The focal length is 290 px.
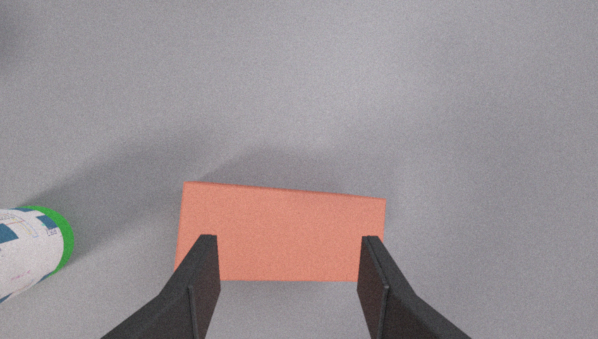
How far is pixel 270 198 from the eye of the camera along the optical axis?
18.0 cm

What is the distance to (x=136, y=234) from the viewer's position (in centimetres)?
22.7

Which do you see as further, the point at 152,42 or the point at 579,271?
the point at 579,271

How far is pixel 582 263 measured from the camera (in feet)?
1.107

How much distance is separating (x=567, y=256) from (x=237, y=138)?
385 mm

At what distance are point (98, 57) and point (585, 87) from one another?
19.96 inches

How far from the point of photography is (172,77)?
0.778ft

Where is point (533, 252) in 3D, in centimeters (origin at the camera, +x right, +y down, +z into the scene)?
(25.5, 9.0, 32.1)

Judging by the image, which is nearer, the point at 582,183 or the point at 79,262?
the point at 79,262

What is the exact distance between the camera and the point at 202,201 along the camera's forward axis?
0.560ft

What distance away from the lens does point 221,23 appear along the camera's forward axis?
0.813 ft

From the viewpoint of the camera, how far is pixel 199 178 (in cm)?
24.0

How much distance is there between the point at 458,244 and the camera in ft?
0.976

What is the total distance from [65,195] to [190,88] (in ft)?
0.397

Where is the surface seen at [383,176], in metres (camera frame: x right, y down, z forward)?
(0.080, 0.006, 0.280)

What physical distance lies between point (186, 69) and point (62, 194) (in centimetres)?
13.1
